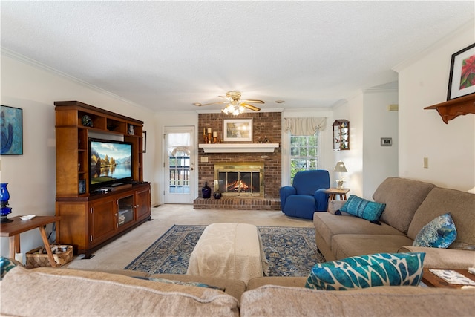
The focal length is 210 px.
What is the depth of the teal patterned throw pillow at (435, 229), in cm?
146.2
